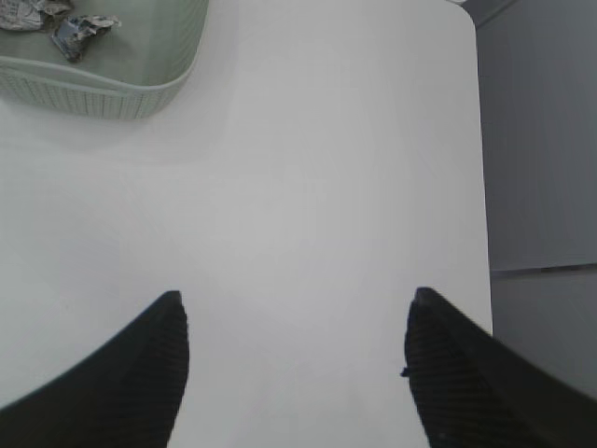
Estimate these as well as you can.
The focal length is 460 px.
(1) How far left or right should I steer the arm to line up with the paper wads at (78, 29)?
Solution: 15.0 cm left
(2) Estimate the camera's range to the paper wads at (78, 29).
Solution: approx. 32.8 cm
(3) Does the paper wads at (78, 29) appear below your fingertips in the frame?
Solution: no
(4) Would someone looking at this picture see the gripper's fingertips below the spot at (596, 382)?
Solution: no
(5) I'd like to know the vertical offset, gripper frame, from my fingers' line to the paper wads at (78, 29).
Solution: 5.2 cm up
